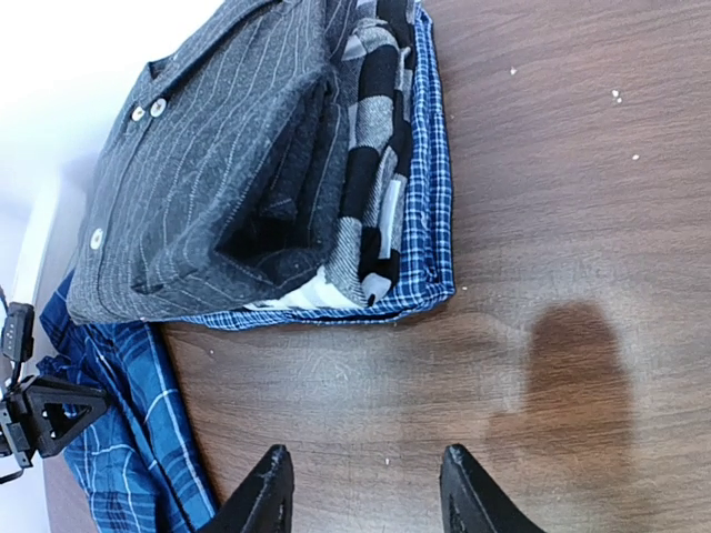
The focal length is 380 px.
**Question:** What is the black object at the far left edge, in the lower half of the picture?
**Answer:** It looks like part of another robot arm's gripper.

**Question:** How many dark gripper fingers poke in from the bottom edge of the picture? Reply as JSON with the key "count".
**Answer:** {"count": 2}

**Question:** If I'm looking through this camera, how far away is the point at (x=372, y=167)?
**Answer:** 14.5 centimeters

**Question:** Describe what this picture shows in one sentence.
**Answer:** A stack of folded patterned clothes sits on a brown wood-grain surface, with another blue plaid cloth at the left and black robot gripper parts at the edges of the view.

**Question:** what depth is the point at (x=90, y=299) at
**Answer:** 15.5 centimeters

